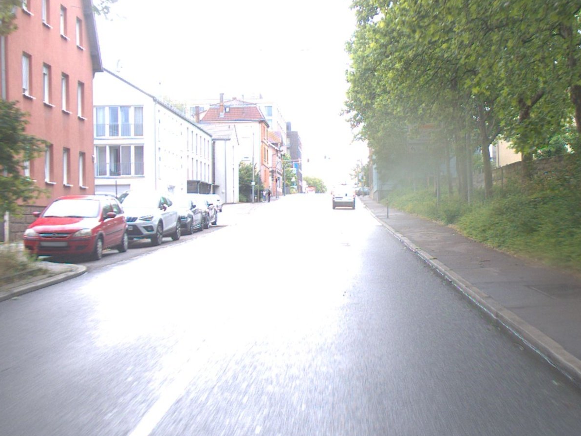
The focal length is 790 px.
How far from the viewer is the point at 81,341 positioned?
27.4 ft

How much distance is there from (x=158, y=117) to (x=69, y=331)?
52257mm

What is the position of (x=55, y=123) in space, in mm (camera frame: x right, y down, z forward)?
(-9396, -3652, 32494)

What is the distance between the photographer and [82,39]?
36.3 meters

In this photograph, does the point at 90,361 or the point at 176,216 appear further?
the point at 176,216

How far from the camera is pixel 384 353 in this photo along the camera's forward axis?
7680 mm

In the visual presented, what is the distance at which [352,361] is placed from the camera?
23.9 feet

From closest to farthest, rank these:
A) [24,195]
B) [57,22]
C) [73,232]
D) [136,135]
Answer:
[24,195] < [73,232] < [57,22] < [136,135]

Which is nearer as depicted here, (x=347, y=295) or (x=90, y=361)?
(x=90, y=361)

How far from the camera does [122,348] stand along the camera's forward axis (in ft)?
26.1

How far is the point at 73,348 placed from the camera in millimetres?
8050

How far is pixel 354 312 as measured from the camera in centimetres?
1010

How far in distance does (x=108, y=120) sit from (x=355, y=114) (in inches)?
1151

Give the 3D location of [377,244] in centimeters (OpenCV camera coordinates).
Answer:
(255, 76, 2310)

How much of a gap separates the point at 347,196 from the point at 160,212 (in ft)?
153

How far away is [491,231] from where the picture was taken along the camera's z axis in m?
19.7

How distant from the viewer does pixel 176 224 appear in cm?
2546

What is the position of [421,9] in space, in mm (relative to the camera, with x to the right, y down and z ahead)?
(2155, -3273, 12757)

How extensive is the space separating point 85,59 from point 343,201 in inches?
1434

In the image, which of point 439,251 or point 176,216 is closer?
point 439,251

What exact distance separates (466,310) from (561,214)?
7.10 m

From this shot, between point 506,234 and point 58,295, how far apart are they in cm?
1170

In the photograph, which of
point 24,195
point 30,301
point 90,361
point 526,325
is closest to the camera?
point 90,361
